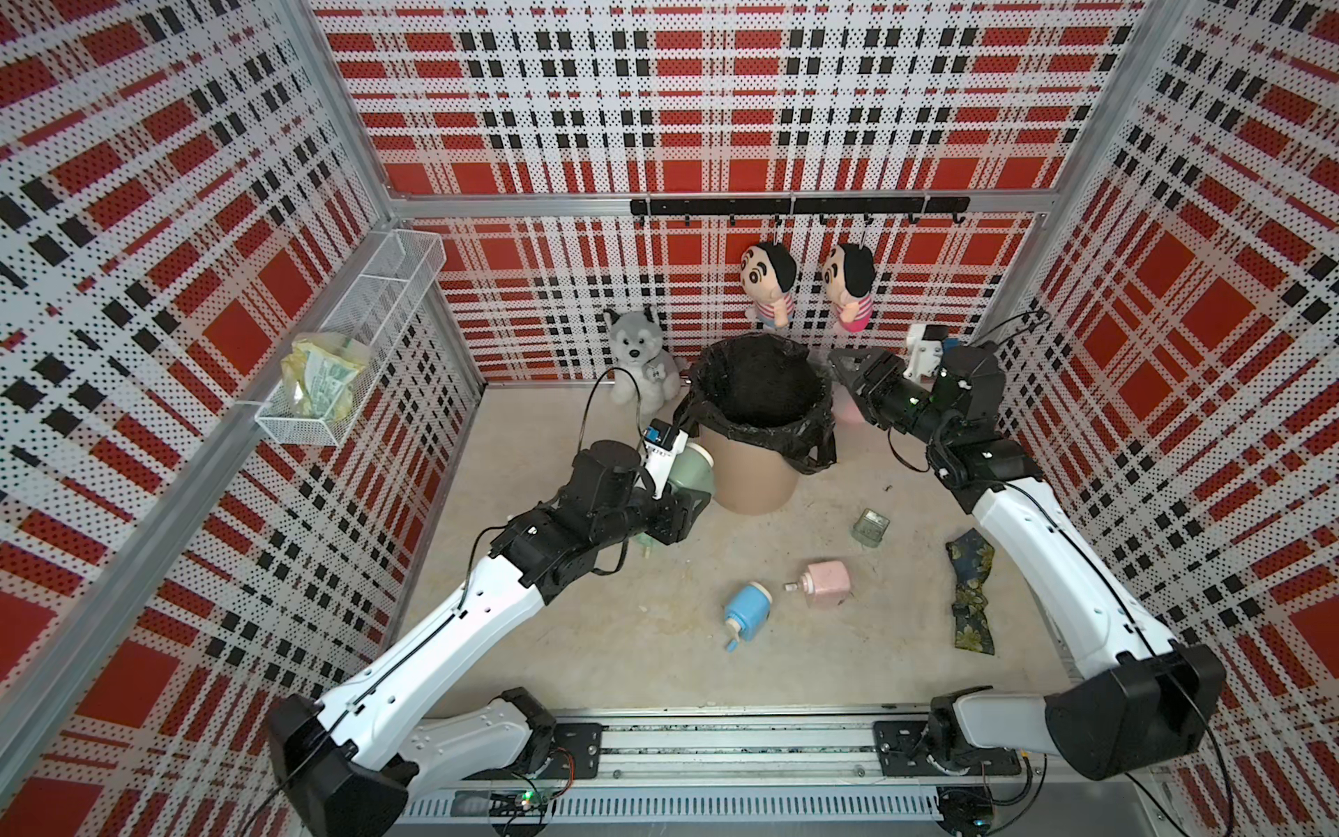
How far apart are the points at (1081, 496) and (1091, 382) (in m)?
0.20
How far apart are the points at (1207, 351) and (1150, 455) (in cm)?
16.5
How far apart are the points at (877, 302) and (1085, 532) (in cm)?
58.5
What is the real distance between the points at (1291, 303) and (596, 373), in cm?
115.9
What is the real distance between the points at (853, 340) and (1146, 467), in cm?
60.4
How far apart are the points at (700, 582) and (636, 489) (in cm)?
36.0
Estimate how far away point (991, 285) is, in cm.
107.8
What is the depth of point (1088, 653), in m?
0.43
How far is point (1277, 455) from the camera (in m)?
0.59
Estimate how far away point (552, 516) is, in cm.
55.4
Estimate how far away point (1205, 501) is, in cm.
67.6
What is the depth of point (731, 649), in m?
0.83
